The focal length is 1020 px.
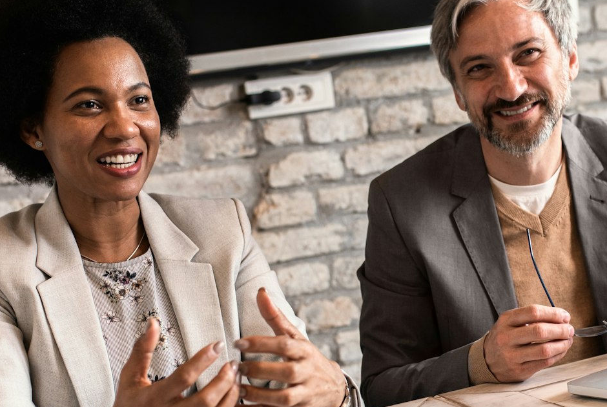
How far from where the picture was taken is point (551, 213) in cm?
211

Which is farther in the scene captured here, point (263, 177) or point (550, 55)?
point (263, 177)

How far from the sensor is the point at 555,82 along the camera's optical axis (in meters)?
2.11

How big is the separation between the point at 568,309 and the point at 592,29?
144cm

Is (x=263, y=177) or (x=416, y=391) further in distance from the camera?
(x=263, y=177)

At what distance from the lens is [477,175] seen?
6.90ft

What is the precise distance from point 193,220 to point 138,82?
0.90 feet

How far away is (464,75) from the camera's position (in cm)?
215

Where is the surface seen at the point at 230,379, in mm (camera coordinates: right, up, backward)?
(-98, -236, -1365)

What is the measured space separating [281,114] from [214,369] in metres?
1.30

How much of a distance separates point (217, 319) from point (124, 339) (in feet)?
0.55

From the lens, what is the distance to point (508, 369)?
1.67 m

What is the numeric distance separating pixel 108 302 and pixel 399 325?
58 cm

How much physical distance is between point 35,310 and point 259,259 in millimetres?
434

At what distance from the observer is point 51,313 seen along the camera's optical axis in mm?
1704

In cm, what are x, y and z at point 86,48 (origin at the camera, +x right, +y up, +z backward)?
(-40, 28, -194)

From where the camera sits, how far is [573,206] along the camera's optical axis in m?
2.10

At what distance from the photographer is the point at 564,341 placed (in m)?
1.64

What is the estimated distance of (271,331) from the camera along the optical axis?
1.84 m

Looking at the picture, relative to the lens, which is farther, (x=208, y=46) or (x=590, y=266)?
(x=208, y=46)

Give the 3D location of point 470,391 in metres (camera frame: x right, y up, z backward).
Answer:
(0.28, -0.31, -1.68)
